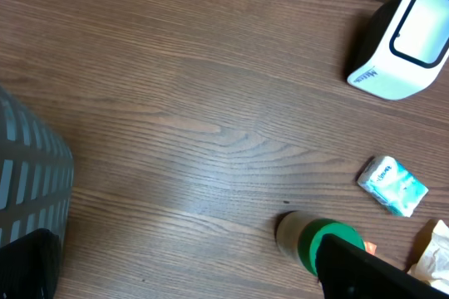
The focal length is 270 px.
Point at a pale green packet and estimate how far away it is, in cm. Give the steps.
Location: (386, 179)
Edges: (379, 202), (406, 170)
Apparent span = sqrt((406 - 379)^2 + (202 - 170)^2) = 42 px
Actual span ≈ 5.5 cm
Depth = focal length * actual span / apparent span = 270 * 5.5 / 42 = 35.4 cm
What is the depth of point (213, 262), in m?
0.357
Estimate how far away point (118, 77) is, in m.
0.364
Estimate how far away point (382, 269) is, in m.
0.067
